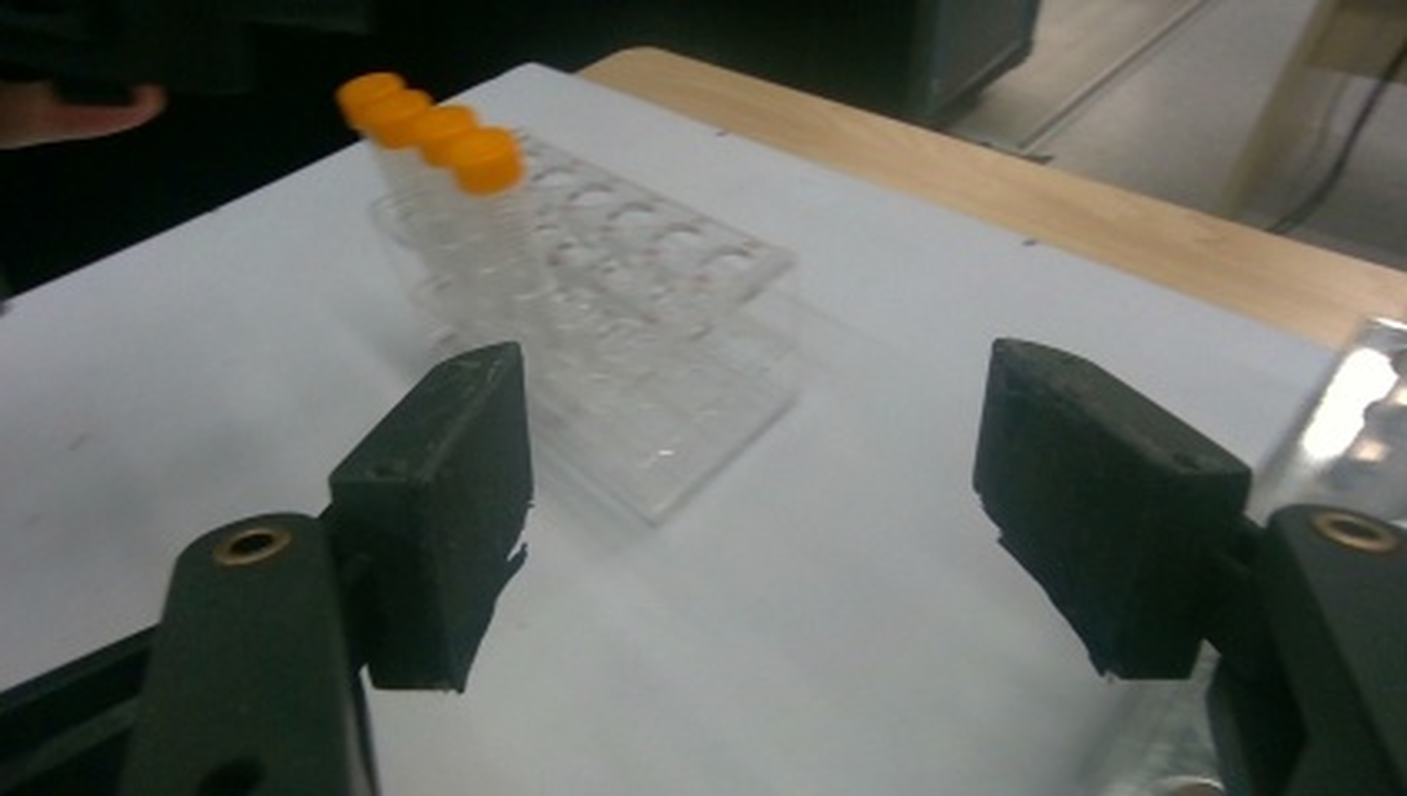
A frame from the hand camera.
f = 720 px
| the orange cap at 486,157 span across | 0.8 in |
